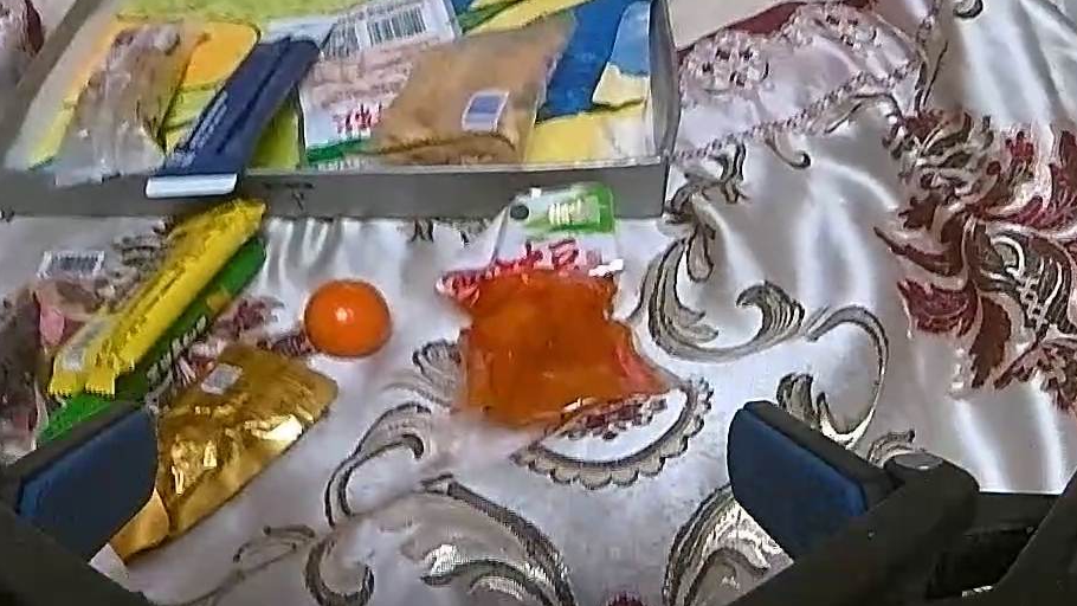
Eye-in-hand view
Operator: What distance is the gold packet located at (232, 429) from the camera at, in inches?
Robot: Around 12.2 in.
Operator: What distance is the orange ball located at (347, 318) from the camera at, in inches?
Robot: Around 13.6 in.
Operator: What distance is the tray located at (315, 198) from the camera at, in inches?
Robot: Around 15.8 in.
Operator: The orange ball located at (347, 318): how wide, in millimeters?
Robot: Around 36 mm.
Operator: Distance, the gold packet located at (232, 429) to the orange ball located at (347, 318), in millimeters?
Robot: Around 64 mm.
